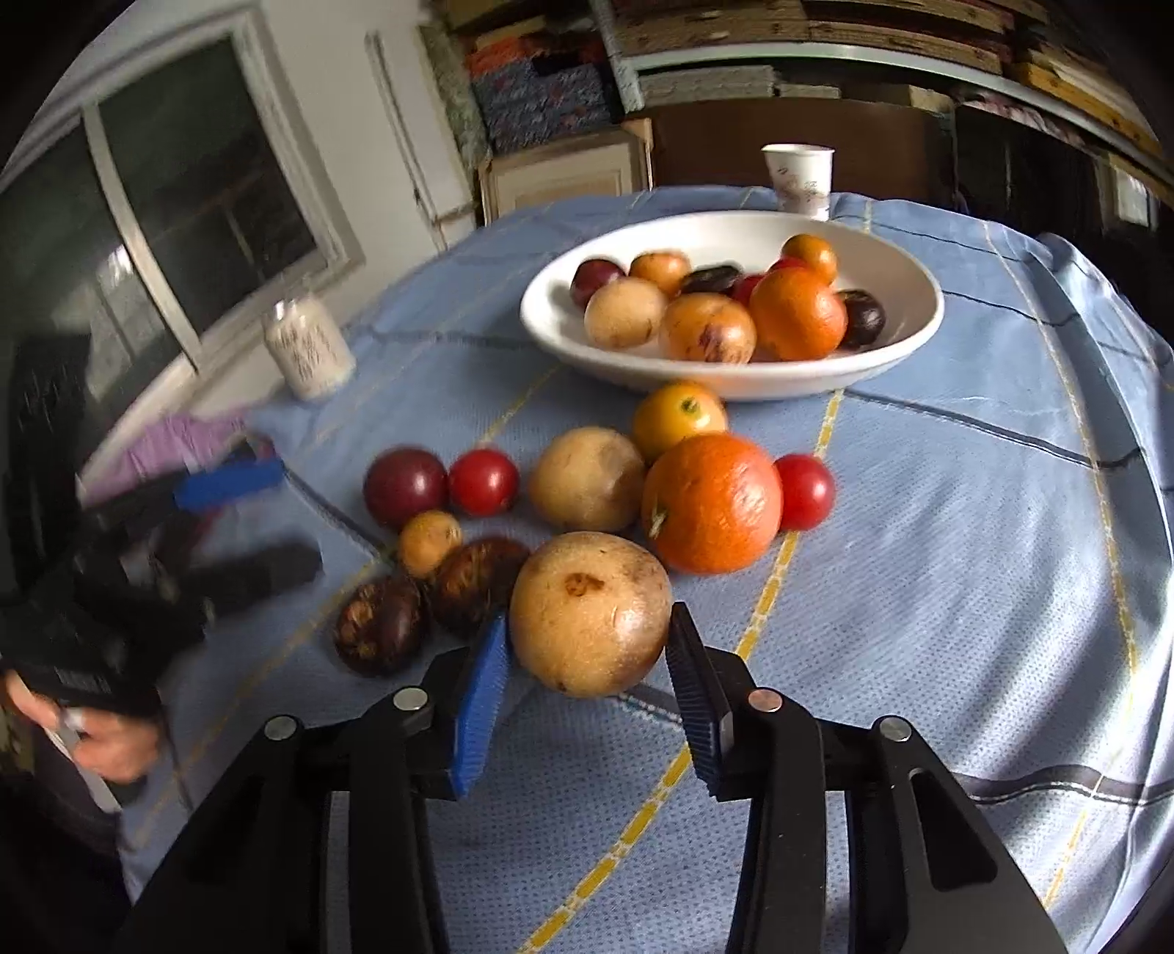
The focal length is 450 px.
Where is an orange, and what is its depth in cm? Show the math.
Position in the image: (712, 503)
Edges: (712, 432), (712, 575)
Size in pixels = 575 - 432 = 143 px
Physical size: about 4.3 cm
Depth = focal length * physical size / size in pixels = 450 * 4.3 / 143 = 13.5 cm
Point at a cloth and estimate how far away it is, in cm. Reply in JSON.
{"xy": [954, 558], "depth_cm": 12.5}
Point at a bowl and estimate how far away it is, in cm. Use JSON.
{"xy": [903, 346], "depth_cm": 14.9}
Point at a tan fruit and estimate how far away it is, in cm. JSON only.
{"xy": [591, 613], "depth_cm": 10.5}
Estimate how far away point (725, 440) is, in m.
0.13
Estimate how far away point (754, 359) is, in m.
0.20
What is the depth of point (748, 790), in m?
0.07
